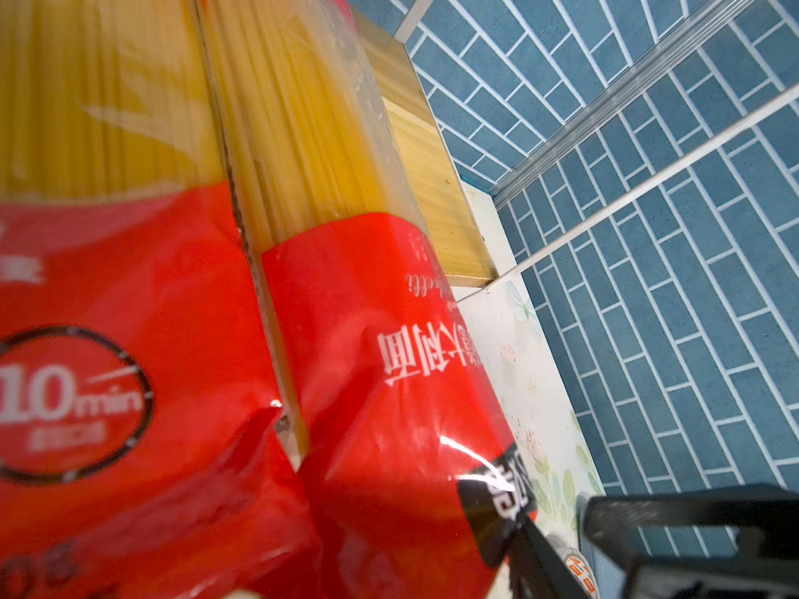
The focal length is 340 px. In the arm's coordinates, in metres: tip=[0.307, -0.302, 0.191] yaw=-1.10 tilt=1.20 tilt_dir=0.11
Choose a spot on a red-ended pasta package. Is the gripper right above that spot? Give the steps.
Red-ended pasta package: at (64, 457)
Going straight down, the gripper lands at: (422, 517)
Error right in the image ≈ -0.078 m
Error up in the image ≈ 0.004 m
Image right, in the arm's axes = (cos(yaw), sin(yaw)) = (cos(-1.10), sin(-1.10)) = (0.454, -0.891)
Image up, in the arm's axes = (-sin(yaw), cos(yaw)) = (0.891, 0.454)
Move = error right × image right + error up × image up = -0.078 × (0.454, -0.891) + 0.004 × (0.891, 0.454) = (-0.032, 0.071) m
Goal = tip + move = (0.307, -0.302) + (-0.032, 0.071) = (0.275, -0.231) m
Distance to move = √((-0.032)² + 0.071²) = 0.078 m
Lined up (within 0.02 m)? 0.078 ≥ 0.02, so no
